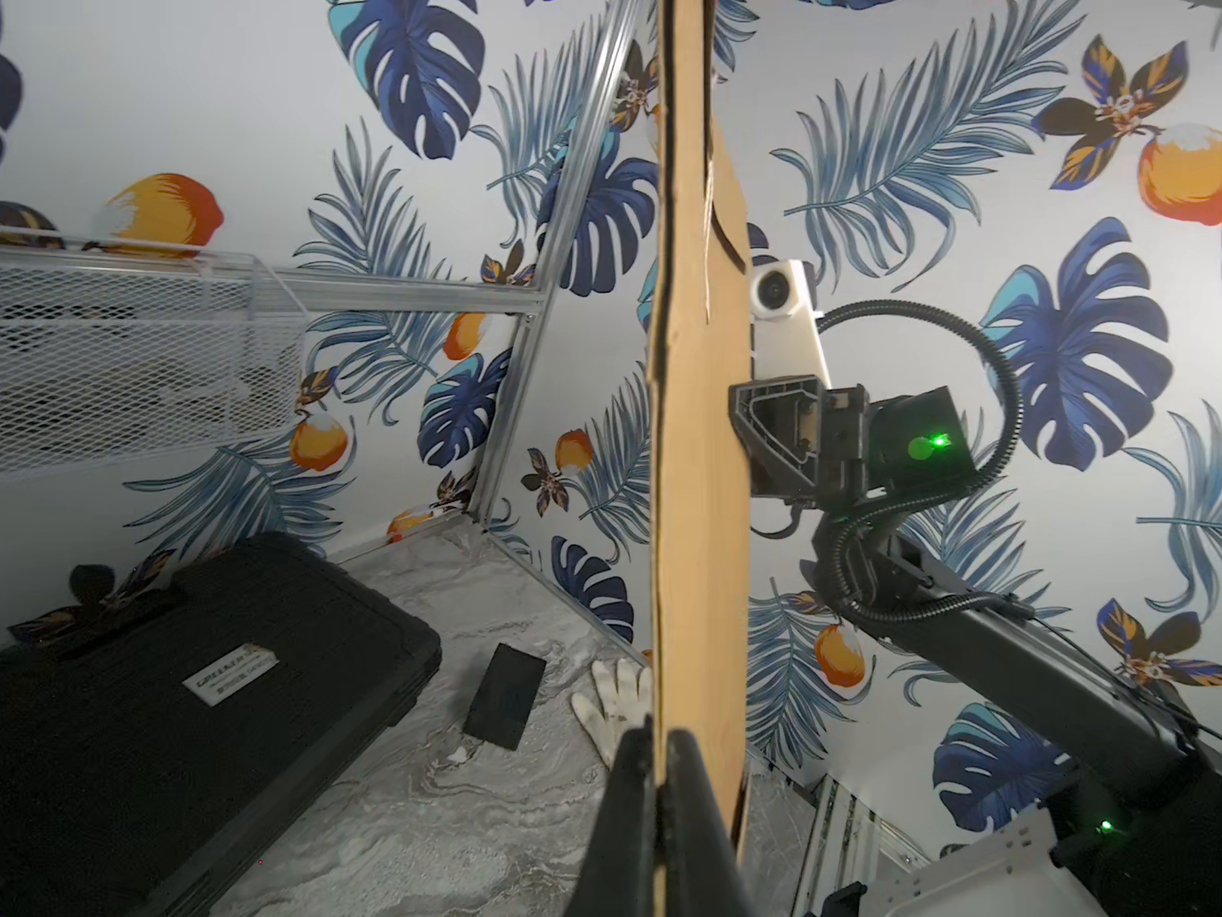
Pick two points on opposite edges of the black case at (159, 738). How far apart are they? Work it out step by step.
True size ≈ 25.2 cm
Opposite edges: (112, 634), (228, 886)
Apparent size = √((228 - 112)² + (886 - 634)²) = 277 px
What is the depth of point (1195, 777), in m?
0.34
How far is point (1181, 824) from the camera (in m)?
0.34
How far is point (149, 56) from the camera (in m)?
0.40
